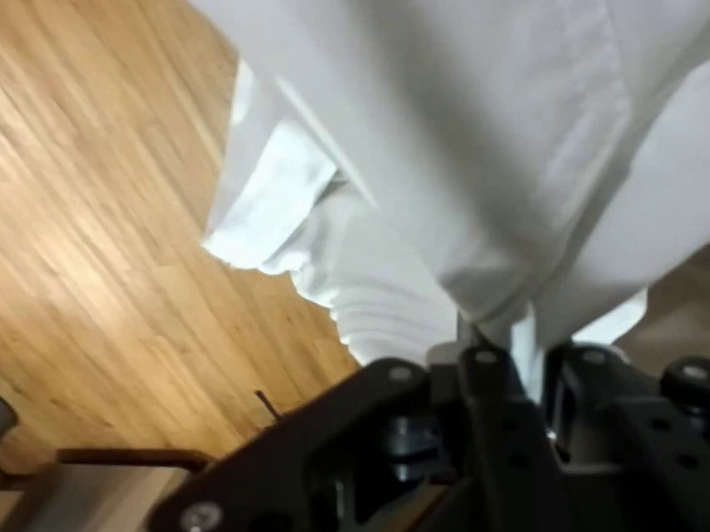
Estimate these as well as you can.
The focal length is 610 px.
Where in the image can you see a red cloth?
I can't see the red cloth here.
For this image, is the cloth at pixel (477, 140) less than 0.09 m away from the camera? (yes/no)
no
